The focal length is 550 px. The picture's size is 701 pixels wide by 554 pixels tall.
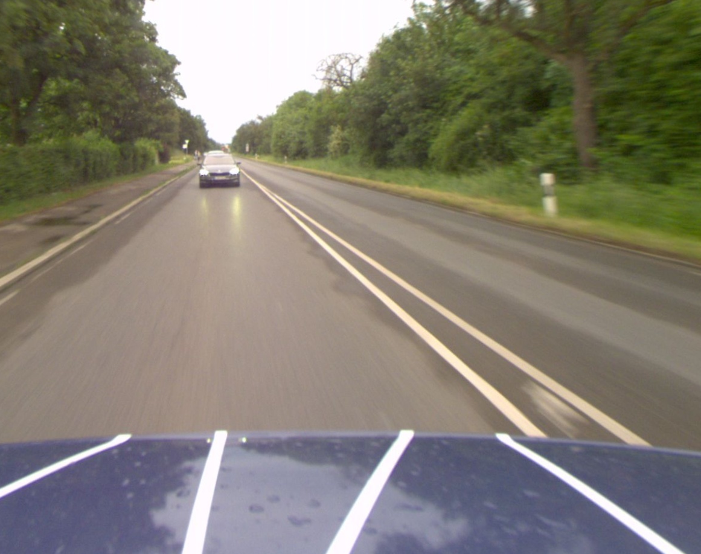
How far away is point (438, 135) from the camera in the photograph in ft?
87.0

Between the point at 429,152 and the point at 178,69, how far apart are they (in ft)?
56.8

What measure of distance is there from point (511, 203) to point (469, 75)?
40.1 ft

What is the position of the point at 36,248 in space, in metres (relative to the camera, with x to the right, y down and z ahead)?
(-5.55, -0.39, 8.90)

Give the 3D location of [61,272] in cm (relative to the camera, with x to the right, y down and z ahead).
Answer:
(-416, 1, 738)

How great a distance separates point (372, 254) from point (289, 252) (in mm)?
1312

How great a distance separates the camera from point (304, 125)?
206 ft

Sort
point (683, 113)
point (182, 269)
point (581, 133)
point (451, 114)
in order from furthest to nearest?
point (451, 114) > point (581, 133) > point (683, 113) > point (182, 269)

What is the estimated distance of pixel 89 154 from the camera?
23.3 metres

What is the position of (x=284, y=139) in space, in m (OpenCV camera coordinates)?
(-8.24, -16.55, 65.88)

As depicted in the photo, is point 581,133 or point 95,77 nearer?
point 581,133

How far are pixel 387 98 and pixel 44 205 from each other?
21.1 metres

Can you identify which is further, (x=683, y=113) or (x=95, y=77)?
(x=95, y=77)

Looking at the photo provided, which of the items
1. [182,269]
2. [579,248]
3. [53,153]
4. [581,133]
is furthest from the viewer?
[53,153]

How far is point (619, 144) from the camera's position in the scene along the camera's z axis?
53.7 ft

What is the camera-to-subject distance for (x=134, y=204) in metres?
15.9

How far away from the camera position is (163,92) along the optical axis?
33011 mm

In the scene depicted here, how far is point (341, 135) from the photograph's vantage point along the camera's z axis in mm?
48482

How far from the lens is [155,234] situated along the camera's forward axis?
35.6 feet

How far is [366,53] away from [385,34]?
591 cm

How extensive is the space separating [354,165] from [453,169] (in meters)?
16.9

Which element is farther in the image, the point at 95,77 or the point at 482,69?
the point at 482,69

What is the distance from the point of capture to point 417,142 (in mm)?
28268
